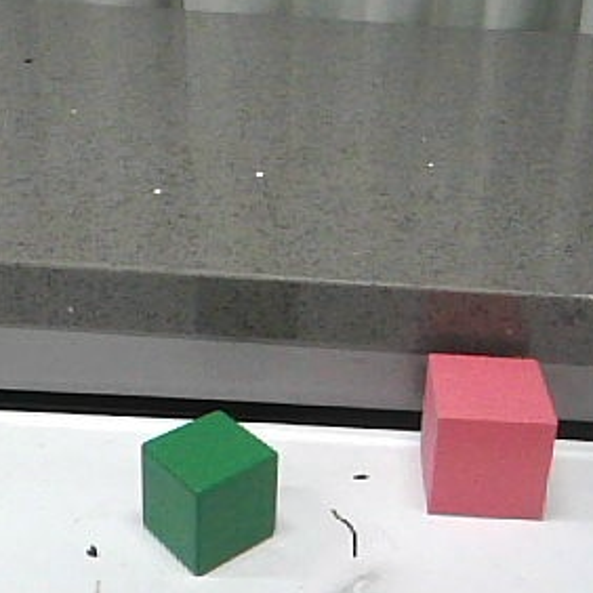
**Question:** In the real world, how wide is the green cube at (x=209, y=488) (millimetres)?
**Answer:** 76mm

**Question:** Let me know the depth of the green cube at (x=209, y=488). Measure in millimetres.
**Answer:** 469mm

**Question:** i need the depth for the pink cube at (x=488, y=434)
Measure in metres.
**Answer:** 0.512m

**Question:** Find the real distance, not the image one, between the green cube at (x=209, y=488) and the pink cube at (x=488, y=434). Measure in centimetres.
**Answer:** 14.2cm

